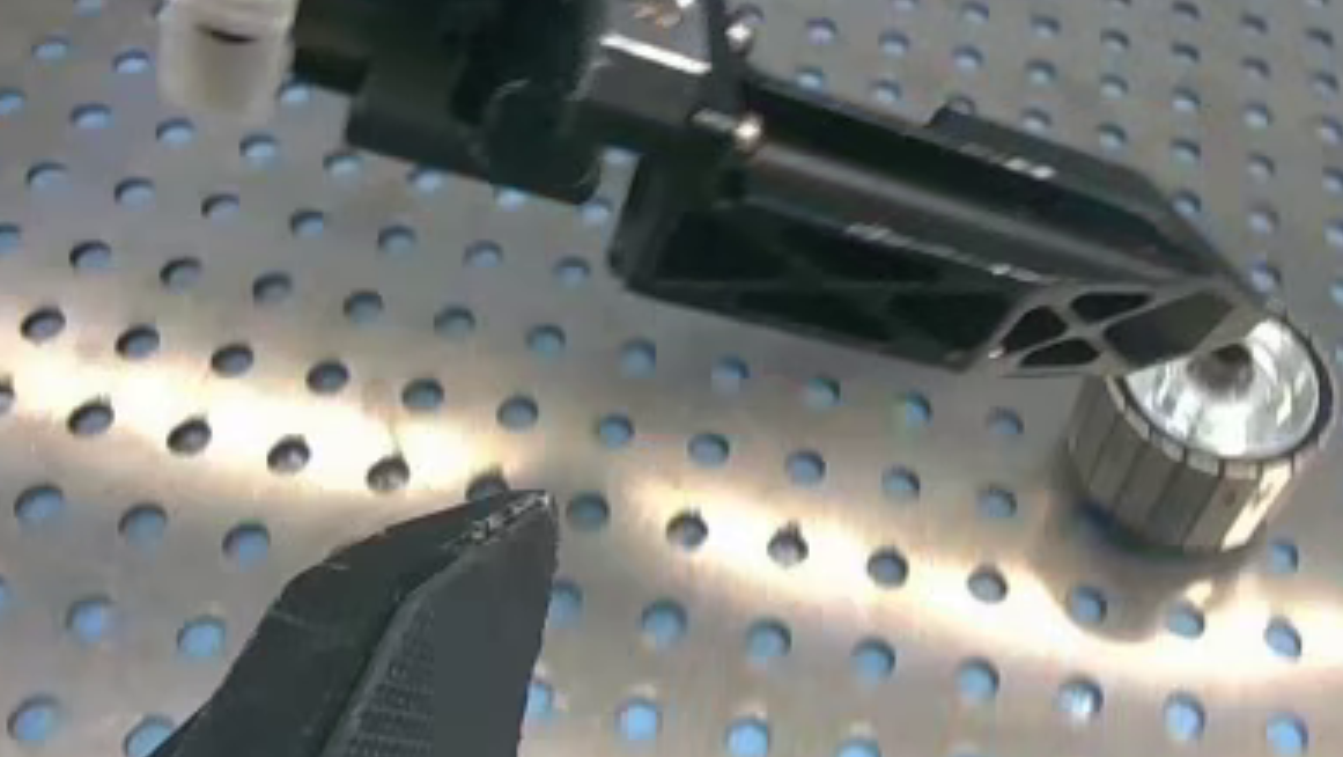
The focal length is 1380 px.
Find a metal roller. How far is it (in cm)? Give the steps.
Position in the image: (1181, 449)
Edge pixels: (1086, 492), (1332, 405)
Span in the image = sqrt((1332 - 1086)^2 + (492 - 405)^2) = 261 px
Real span: about 4.5 cm
Depth = focal length * real span / span in the image = 1380 * 4.5 / 261 = 23.8 cm
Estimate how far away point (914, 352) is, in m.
0.17
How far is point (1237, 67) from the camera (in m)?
0.33
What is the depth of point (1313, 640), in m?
0.24
